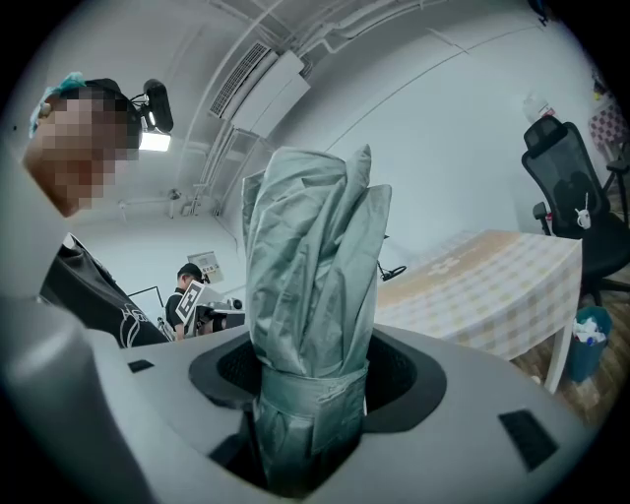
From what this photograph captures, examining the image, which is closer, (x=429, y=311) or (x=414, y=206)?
(x=429, y=311)

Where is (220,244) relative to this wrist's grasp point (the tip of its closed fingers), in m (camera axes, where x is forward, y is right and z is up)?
(1.761, -1.332, 0.117)

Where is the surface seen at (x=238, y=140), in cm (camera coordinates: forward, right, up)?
(124.6, -80.7, 114.1)

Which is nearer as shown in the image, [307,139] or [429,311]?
[429,311]

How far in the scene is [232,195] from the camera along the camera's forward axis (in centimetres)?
175.3

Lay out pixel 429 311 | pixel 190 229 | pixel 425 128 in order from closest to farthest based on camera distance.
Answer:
pixel 429 311 → pixel 425 128 → pixel 190 229

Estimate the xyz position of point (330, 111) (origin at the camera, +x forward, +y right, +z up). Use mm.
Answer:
(1006, 125, 1186)

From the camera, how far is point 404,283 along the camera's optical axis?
76.9cm

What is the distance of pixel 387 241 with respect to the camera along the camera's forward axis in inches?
45.60

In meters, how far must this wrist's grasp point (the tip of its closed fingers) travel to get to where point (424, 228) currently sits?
1.212

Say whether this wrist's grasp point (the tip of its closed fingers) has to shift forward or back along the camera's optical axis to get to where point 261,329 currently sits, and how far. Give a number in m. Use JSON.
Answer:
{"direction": "back", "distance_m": 0.040}

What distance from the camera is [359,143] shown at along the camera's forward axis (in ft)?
3.334

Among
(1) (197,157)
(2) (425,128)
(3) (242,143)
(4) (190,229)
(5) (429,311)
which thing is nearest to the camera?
(5) (429,311)

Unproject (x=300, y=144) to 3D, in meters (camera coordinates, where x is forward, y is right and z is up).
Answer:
(1.244, -0.144, 1.004)

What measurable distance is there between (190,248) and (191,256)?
10.5cm

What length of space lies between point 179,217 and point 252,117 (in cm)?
153.0

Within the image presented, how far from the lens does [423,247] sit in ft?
3.297

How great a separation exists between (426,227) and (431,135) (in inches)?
26.90

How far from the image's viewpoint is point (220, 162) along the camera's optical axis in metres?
1.267

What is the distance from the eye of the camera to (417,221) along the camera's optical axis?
3.231 feet

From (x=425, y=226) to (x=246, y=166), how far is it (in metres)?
1.925

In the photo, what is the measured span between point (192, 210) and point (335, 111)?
1.971 metres

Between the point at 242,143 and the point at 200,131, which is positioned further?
the point at 242,143

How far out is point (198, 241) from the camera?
64.59 inches

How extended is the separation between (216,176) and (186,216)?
0.730 m

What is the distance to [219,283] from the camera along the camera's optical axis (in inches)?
67.96

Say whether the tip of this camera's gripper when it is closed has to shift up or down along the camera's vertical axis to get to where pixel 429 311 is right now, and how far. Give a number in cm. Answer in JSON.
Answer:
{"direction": "down", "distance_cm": 15.2}
